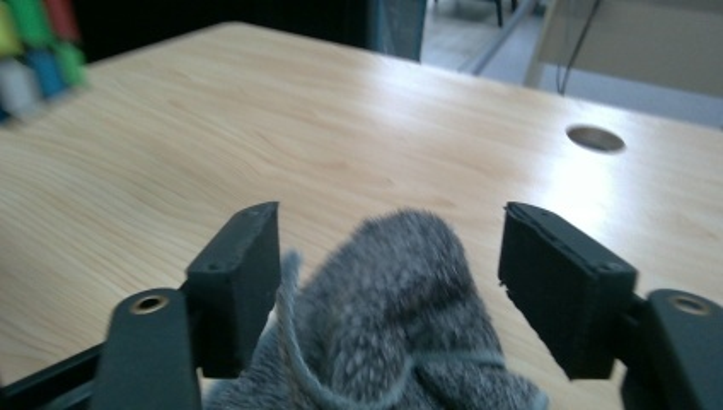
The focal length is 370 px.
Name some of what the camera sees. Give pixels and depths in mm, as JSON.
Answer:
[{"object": "cloth", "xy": [393, 325], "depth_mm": 139}]

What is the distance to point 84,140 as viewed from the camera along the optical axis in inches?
12.74

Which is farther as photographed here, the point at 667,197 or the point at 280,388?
the point at 667,197

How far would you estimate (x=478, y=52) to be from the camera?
7.208 ft

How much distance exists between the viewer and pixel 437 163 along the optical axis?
1.008ft

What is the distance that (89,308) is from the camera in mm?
197

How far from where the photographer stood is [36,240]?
0.768 feet

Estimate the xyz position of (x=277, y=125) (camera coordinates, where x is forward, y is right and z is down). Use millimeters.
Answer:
(349, -79, -74)

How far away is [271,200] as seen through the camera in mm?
268

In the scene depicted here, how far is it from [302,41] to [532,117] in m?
0.337

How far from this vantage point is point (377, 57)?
0.491 m

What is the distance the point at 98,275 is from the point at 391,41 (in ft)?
5.587

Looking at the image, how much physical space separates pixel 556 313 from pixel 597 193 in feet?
0.824

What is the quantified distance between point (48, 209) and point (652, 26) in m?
1.556

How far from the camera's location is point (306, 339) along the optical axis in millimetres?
149

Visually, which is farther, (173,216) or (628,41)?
(628,41)

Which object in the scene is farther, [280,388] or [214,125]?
[214,125]

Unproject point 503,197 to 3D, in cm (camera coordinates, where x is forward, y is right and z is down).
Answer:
(27.6, 10.7, -0.5)
